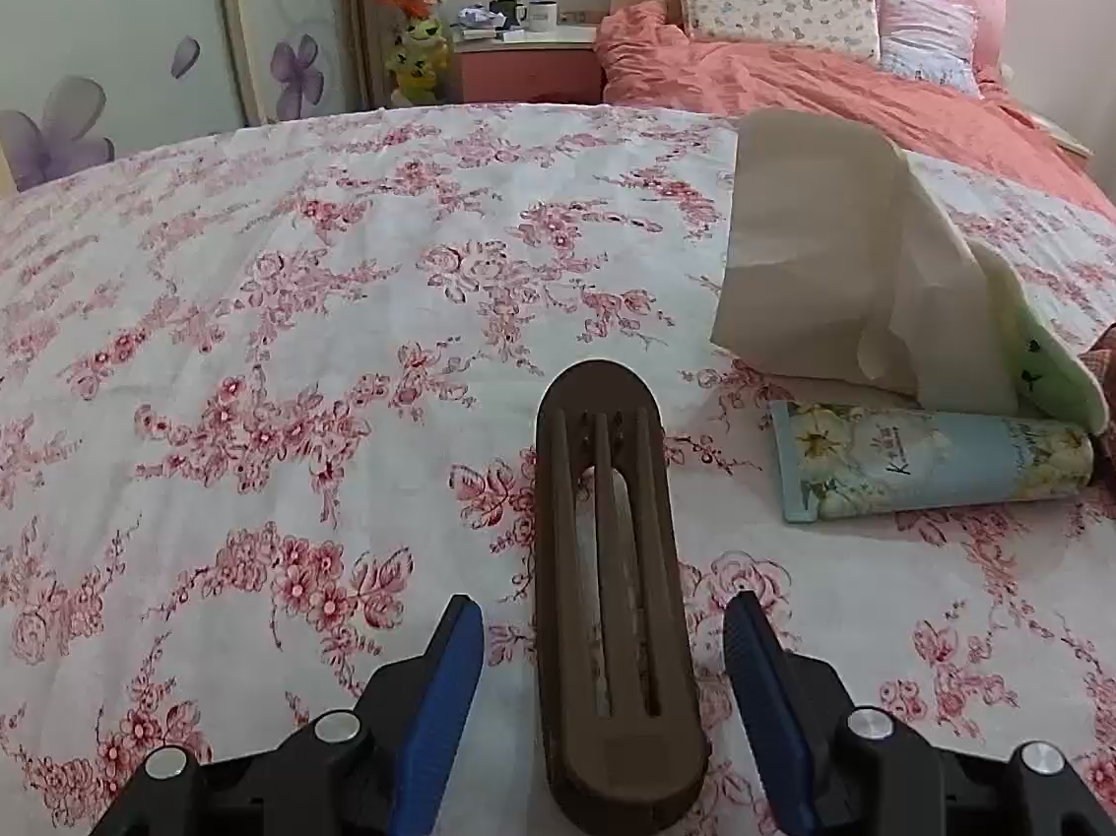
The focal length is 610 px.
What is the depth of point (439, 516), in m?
0.144
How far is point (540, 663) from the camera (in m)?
0.118
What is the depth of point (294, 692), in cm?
11.2
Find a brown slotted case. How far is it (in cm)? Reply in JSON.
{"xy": [614, 596], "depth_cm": 11.7}
